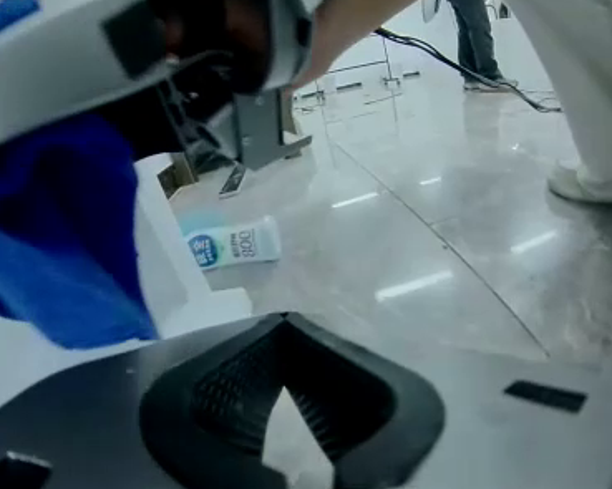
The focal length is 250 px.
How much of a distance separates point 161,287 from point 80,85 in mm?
177

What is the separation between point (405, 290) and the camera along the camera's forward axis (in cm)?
28.3

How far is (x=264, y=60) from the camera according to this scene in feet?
0.310

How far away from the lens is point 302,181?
0.627 meters

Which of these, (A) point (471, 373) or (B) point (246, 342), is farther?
(A) point (471, 373)

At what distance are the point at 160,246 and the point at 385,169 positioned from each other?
1.719 ft

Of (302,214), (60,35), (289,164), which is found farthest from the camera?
(289,164)

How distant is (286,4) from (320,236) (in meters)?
0.343

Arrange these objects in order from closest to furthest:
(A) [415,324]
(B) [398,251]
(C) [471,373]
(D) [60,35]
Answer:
(D) [60,35]
(C) [471,373]
(A) [415,324]
(B) [398,251]

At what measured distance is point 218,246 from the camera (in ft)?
1.170

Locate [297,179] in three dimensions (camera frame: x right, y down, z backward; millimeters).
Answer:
(-20, -171, -648)

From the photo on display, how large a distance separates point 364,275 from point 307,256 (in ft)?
0.303

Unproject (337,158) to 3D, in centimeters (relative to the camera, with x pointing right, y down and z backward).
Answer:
(10.0, -25.9, -72.8)

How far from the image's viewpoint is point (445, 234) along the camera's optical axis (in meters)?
0.341

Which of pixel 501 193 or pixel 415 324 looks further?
pixel 501 193

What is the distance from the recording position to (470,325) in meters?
0.226

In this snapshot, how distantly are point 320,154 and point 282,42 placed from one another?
73.7 centimetres

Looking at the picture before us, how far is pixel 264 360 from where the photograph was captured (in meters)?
0.078

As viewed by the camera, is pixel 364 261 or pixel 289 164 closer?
pixel 364 261

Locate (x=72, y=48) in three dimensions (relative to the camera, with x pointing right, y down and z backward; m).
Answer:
(-0.076, -0.061, -0.044)

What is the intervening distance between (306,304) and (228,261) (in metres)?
0.141

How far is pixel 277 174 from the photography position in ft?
2.367

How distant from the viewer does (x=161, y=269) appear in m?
0.196
